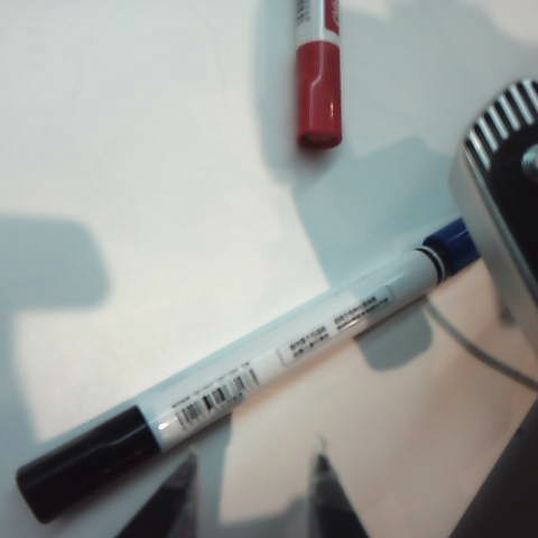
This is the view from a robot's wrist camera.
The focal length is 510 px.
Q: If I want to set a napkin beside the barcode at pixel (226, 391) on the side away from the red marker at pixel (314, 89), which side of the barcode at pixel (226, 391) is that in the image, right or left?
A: Left
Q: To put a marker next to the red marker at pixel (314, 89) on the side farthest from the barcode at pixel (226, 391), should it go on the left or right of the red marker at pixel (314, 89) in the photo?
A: Right
